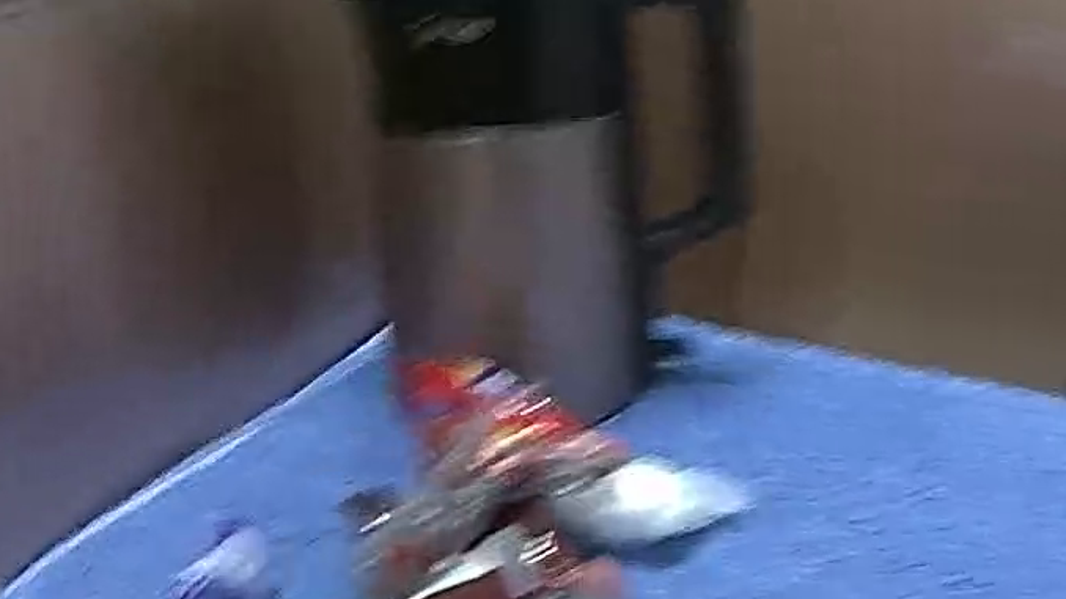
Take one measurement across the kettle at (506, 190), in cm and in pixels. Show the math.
Actual size: about 18.8 cm
Endpoints: (378, 205), (745, 163)
Apparent size = sqrt((745 - 378)^2 + (205 - 163)^2) = 369 px
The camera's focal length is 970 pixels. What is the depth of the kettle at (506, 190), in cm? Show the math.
Depth = focal length * actual size / apparent size = 970 * 18.8 / 369 = 49.4 cm
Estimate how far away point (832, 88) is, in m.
1.083
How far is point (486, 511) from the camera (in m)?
0.368
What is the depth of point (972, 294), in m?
1.127
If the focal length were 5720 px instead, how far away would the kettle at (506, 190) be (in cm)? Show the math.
Depth = focal length * actual size / apparent size = 5720 * 18.8 / 369 = 291.4 cm
